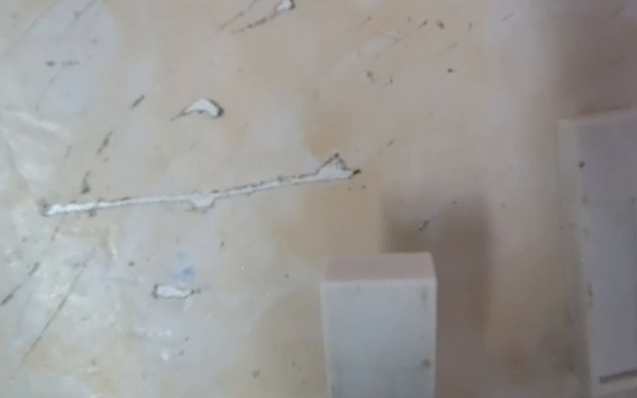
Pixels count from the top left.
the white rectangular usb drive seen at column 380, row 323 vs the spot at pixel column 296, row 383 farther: The spot at pixel column 296, row 383
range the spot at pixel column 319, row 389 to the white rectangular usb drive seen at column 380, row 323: 36 millimeters
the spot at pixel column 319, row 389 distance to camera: 113 millimeters
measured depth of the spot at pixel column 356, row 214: 103 millimeters
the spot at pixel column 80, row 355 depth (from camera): 109 millimeters
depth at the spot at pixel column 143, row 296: 106 millimeters
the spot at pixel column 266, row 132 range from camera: 99 millimeters
